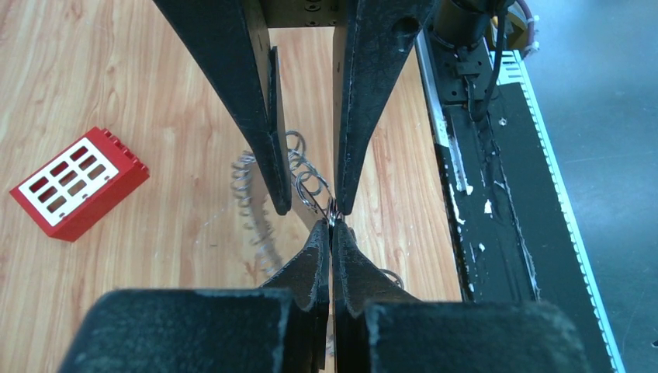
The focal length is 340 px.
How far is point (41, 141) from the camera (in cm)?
36.1
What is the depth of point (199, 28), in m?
0.079
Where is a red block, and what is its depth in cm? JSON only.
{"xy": [71, 192], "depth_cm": 31.0}
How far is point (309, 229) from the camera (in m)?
0.313
